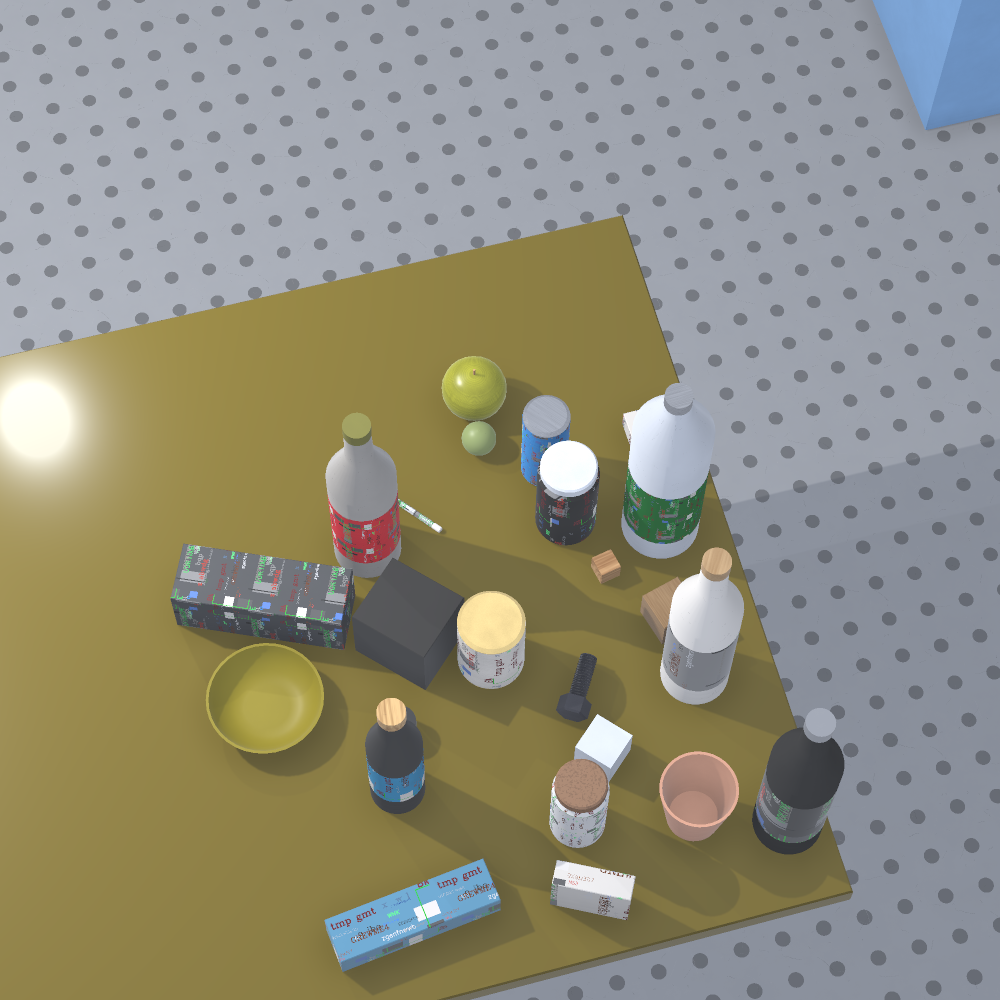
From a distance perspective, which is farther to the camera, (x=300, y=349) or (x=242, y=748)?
(x=300, y=349)

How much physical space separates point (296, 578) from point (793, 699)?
0.947 m

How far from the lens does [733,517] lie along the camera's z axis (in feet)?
11.850

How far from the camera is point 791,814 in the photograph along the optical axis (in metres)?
2.636

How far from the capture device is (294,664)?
9.263 ft

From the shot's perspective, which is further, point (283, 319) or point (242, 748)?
point (283, 319)

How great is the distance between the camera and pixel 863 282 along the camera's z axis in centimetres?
377.9

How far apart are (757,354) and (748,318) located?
0.061 metres

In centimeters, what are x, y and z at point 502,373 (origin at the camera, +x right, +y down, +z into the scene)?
(0.3, -14.6, 294.8)

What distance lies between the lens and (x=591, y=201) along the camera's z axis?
3.836 metres

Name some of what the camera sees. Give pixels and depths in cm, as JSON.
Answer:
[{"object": "bowl", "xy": [264, 698], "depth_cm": 282.0}]

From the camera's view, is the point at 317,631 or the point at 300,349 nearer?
the point at 317,631

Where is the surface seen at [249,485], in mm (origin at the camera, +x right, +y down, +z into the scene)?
(-287, -17, 2937)

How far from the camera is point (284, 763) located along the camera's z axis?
9.160ft

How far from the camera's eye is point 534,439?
9.295 ft

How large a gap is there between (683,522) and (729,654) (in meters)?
0.177

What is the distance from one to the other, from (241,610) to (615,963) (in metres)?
0.844

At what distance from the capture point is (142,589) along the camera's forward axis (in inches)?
113.38
